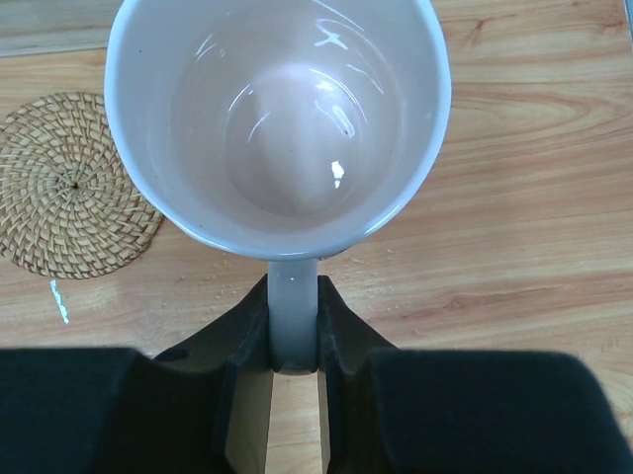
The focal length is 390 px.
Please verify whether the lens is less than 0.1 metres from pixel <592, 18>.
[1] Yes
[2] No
[2] No
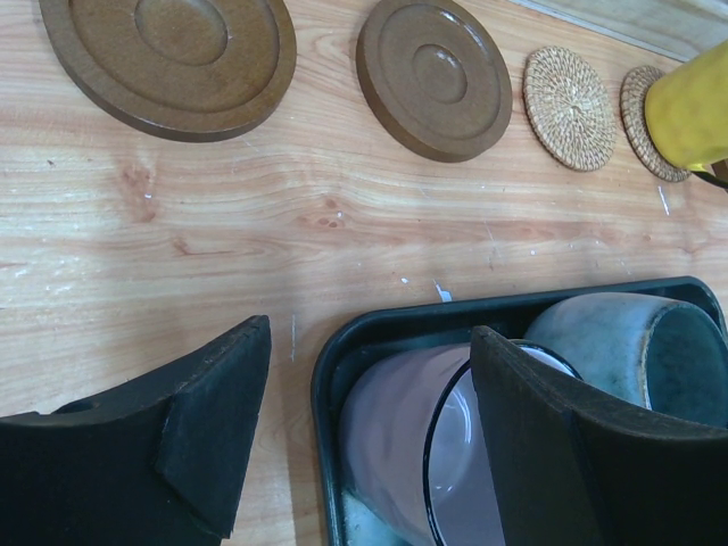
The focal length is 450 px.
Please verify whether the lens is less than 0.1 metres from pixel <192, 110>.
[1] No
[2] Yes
[1] No
